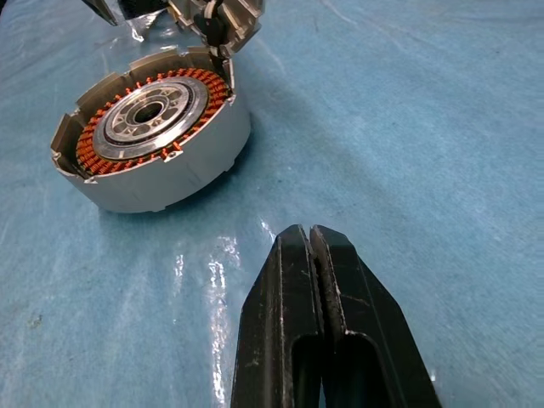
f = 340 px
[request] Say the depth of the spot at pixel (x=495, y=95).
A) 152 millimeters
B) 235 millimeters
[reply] A
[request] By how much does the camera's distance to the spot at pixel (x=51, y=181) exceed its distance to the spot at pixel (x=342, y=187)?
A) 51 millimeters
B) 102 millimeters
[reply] A
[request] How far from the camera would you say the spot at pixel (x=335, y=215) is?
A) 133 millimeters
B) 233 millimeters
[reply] A
